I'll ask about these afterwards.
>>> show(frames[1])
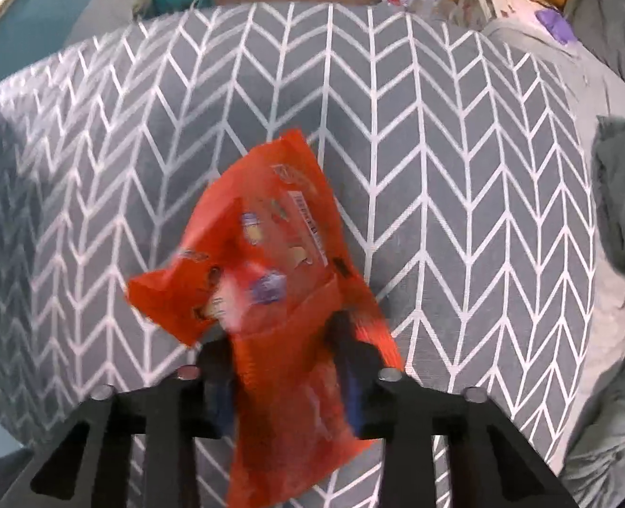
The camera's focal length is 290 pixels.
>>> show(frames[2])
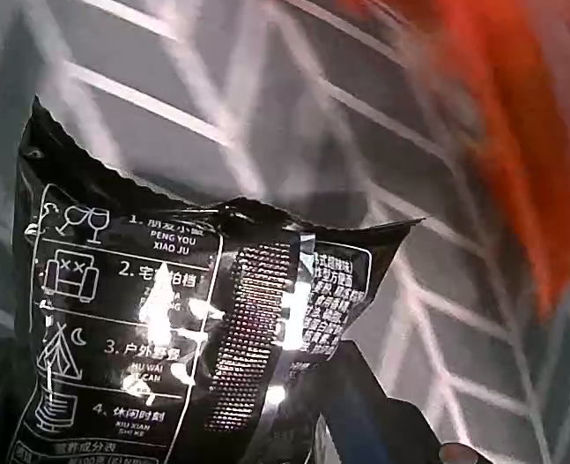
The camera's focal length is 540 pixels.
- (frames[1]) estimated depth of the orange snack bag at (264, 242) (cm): 9.5
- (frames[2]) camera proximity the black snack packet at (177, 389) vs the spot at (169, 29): black snack packet at (177, 389)
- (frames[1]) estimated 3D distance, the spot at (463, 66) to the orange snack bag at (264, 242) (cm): 17.1
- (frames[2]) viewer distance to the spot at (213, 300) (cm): 9.1
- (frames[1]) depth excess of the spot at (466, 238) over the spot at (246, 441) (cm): 5.0
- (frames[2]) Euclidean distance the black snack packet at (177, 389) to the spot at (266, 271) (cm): 2.6
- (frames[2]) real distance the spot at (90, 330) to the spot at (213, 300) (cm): 2.1
